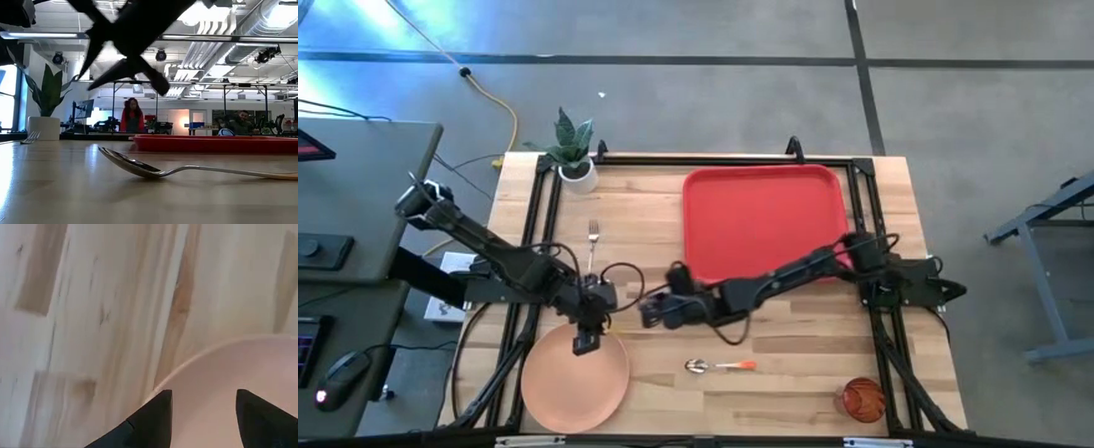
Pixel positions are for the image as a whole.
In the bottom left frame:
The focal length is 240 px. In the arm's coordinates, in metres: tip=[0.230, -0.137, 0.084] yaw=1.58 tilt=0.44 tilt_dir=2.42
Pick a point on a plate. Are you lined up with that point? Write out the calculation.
Plate: pixel (273, 395)
Where the gripper would land: (163, 379)
Gap right in the image ≈ 0.111 m
Gap up in the image ≈ -0.019 m
Image right, in the arm's axes = (cos(yaw), sin(yaw)) = (cos(1.58), sin(1.58)) = (-0.009, 1.000)
Image up, in the arm's axes = (-sin(yaw), cos(yaw)) = (-1.000, -0.009)
Move = gap right × image right + gap up × image up = 0.111 × (-0.009, 1.000) + (-0.019) × (-1.000, -0.009) = (0.018, 0.111) m
Goal = tip + move = (0.230, -0.137) + (0.018, 0.111) = (0.248, -0.026) m
Distance to move = √(0.018² + 0.111²) = 0.112 m
Lined up (within 0.02 m)? 0.112 ≥ 0.02, so no
